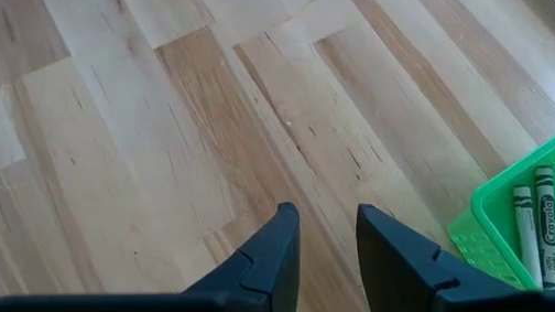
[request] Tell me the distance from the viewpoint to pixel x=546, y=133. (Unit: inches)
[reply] Somewhere near 8.6 inches.
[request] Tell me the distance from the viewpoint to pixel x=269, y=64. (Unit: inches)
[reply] Somewhere near 8.9 inches.
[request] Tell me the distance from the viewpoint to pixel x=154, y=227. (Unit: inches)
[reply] Somewhere near 7.6 inches.
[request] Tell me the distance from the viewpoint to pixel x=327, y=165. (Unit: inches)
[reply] Somewhere near 8.1 inches.
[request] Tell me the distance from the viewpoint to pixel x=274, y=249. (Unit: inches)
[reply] Somewhere near 2.9 inches.
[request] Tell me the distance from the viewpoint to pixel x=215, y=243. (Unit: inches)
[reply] Somewhere near 7.5 inches.
